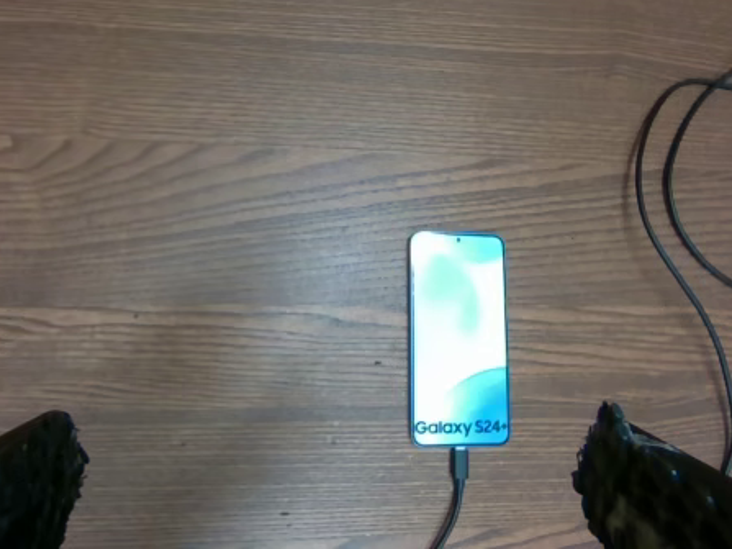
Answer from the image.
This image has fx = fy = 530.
* **distance, fingertips to the phone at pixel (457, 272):** 327 mm
